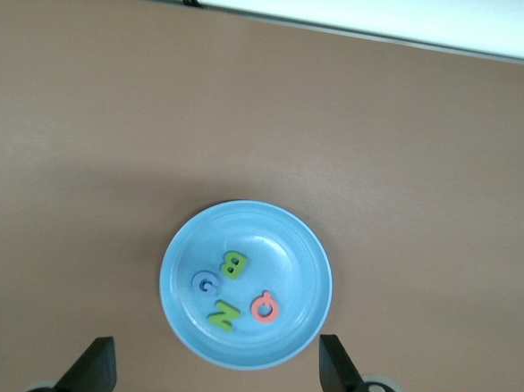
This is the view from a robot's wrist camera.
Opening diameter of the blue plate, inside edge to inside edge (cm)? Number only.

18.8

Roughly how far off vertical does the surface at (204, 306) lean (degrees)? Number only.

84

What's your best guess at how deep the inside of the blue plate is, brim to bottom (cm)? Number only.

1.9

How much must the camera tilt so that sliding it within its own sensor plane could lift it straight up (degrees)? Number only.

89

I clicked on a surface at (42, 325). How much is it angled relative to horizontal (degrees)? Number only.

0

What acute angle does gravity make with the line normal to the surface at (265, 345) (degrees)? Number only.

21

